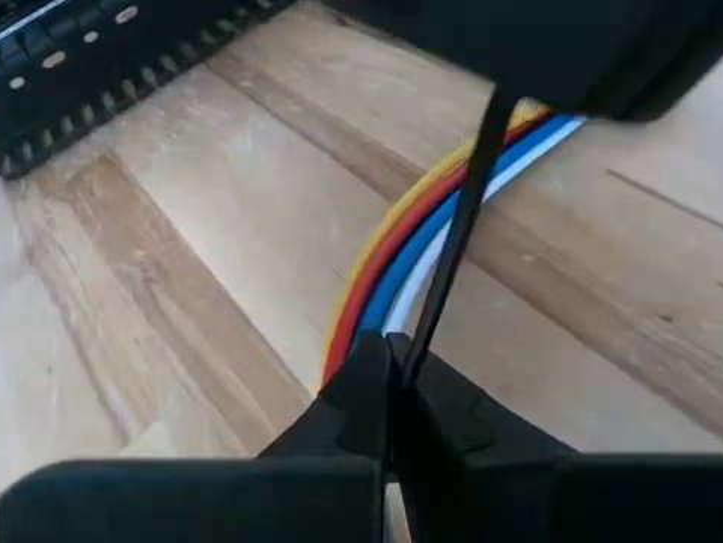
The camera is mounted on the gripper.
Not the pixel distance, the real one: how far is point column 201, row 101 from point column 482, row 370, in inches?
Roughly 7.5in
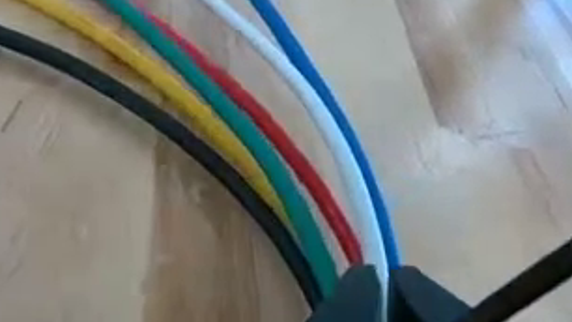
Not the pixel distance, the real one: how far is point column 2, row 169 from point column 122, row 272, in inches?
Roughly 1.3in
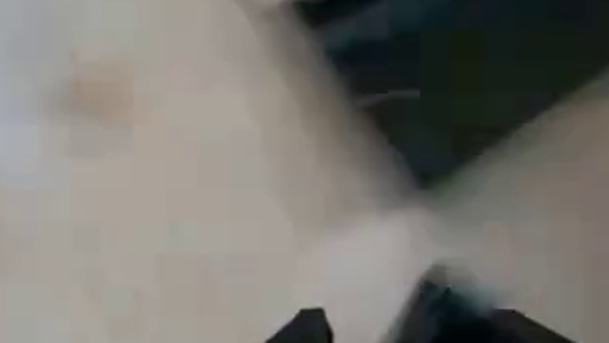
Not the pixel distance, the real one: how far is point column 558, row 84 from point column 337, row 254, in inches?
Roughly 2.1in
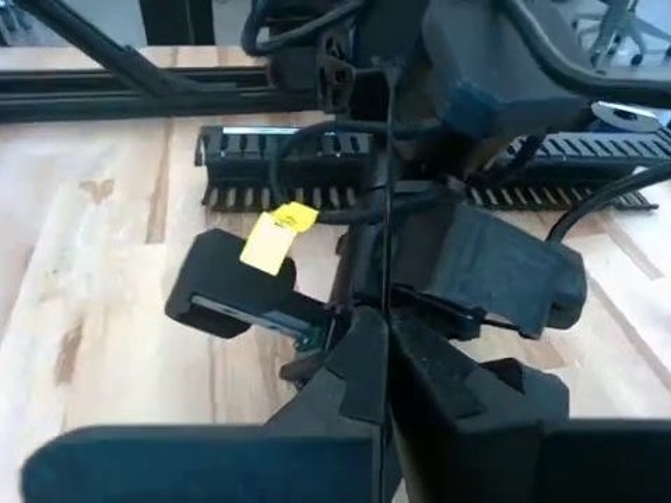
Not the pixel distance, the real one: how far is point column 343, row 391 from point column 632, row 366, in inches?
Roughly 11.7in
